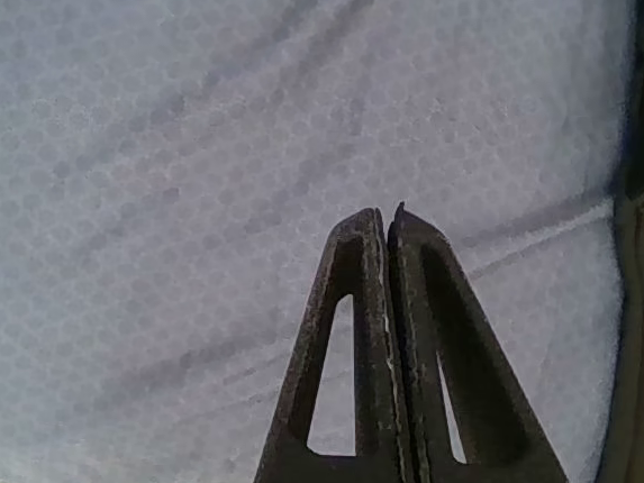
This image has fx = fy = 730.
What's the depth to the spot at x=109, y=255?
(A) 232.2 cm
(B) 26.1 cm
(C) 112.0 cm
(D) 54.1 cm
(B)

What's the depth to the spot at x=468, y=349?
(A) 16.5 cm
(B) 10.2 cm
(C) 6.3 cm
(B)

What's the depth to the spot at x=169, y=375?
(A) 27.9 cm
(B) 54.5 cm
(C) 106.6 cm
(A)

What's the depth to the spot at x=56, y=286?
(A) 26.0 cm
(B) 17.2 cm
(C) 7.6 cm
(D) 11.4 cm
(A)

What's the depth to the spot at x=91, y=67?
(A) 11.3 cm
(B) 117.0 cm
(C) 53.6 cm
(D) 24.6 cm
(D)

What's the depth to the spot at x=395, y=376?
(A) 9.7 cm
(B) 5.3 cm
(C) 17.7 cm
(A)

